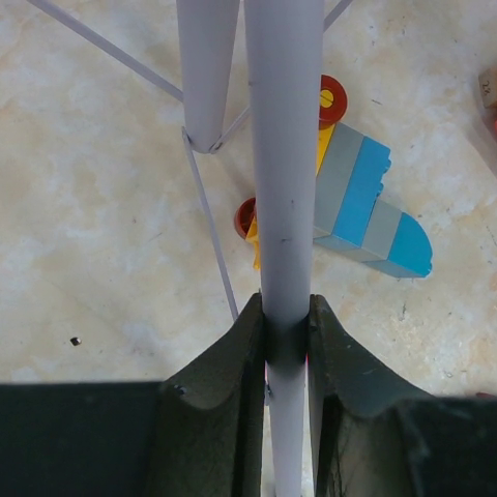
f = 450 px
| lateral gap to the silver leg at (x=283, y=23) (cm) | left by 0.1 |
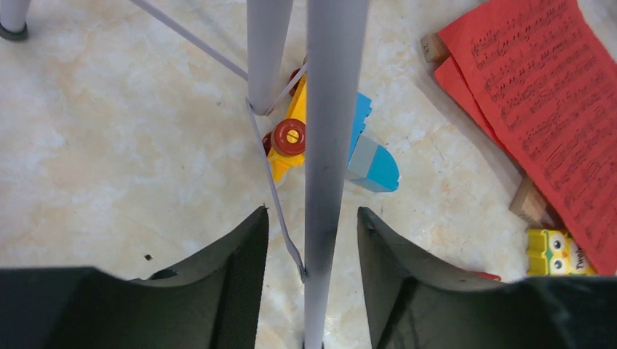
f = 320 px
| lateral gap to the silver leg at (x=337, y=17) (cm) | right by 0.5 |
